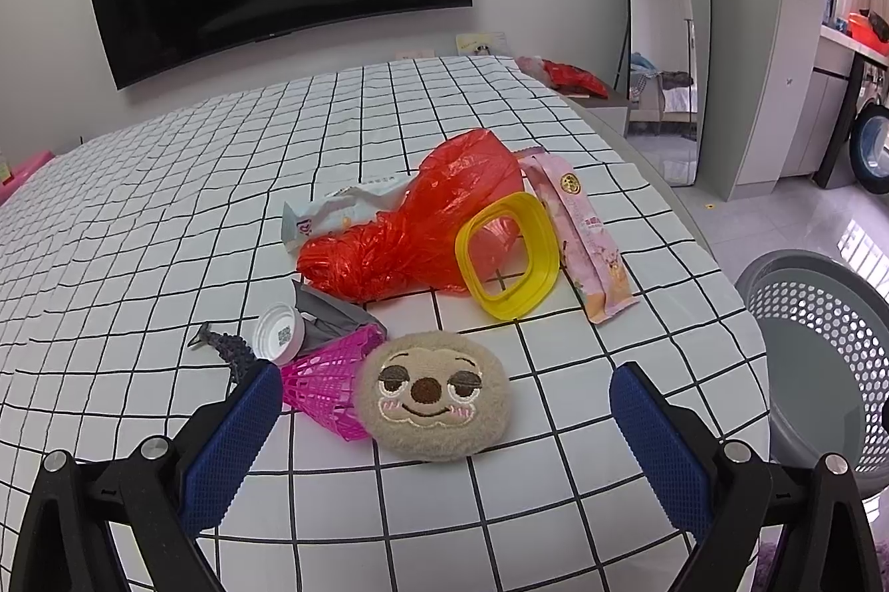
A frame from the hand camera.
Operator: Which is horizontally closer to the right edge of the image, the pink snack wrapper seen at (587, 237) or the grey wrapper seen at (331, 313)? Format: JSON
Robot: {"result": "the pink snack wrapper"}
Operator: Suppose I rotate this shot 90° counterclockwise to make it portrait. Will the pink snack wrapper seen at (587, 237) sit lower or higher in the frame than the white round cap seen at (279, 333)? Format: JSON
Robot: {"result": "higher"}
